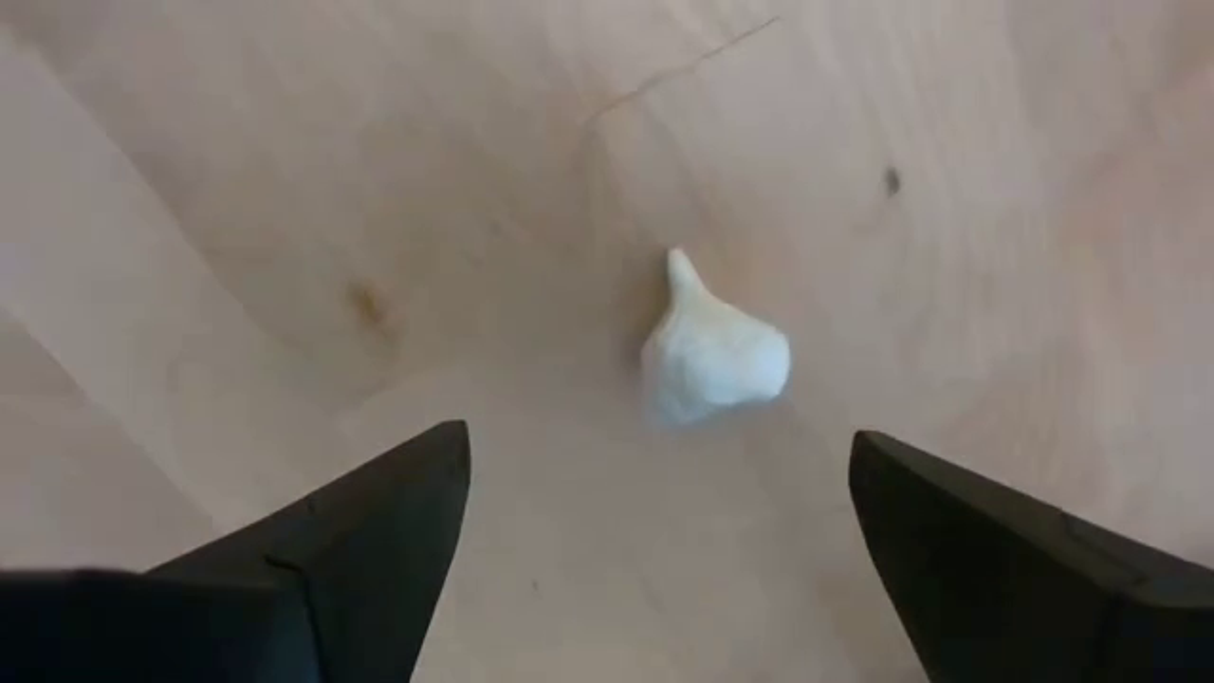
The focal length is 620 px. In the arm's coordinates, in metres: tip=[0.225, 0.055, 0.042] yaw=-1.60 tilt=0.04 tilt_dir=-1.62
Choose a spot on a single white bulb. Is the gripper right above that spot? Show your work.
Single white bulb: pixel (708, 357)
Spot straight below the gripper: (649, 370)
Offset right in the image: about 0.011 m
Offset up in the image: about 0.008 m
Image right, in the arm's axes = (cos(yaw), sin(yaw)) = (cos(-1.60), sin(-1.60)) = (-0.029, -1.000)
Image up, in the arm's axes = (-sin(yaw), cos(yaw)) = (1.000, -0.029)
Move = offset right * image right + offset up * image up = 0.011 * (-0.029, -1.000) + 0.008 * (1.000, -0.029) = (0.008, -0.011) m
Target = tip + move = (0.225, 0.055) + (0.008, -0.011) = (0.233, 0.044) m
Length of the move = sqrt(0.008^2 + (-0.011)^2) = 0.014 m
Lined up (within 0.02 m)? 0.014 < 0.02, so yes
